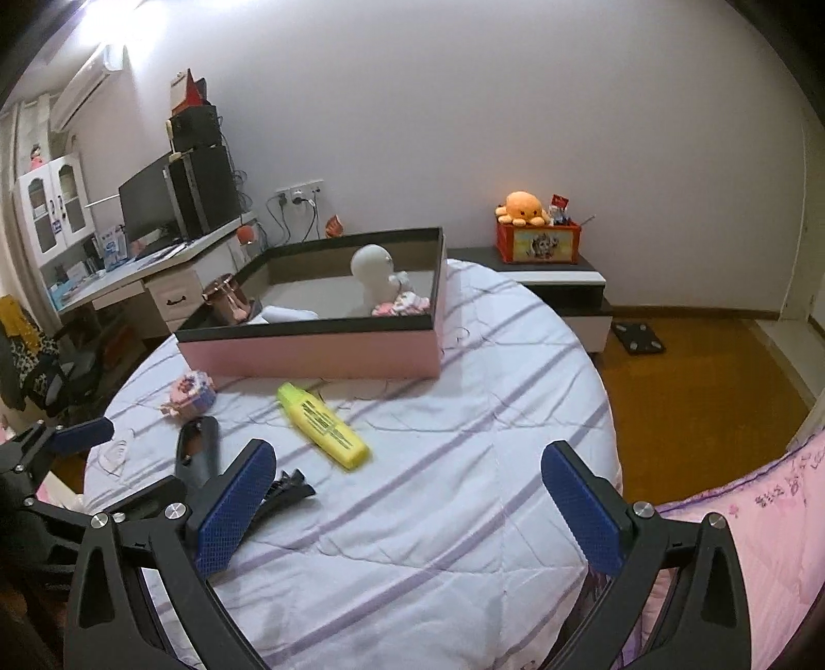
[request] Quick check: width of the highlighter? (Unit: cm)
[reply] 2.5
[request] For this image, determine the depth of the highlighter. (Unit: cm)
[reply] 22.6
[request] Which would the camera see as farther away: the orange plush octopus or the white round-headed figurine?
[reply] orange plush octopus
